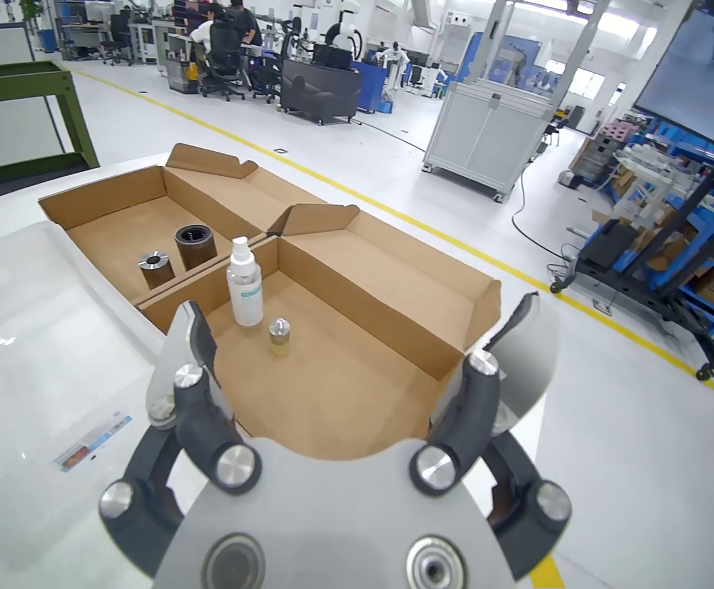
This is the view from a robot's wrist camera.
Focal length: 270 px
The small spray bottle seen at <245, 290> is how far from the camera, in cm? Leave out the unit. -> 32.2
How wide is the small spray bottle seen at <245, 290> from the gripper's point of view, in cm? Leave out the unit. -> 3.9
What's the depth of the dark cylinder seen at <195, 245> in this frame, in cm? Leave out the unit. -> 37.7
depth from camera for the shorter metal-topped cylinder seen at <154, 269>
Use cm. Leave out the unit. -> 35.8
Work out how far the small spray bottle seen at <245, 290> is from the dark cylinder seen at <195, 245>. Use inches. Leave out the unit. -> 4.9
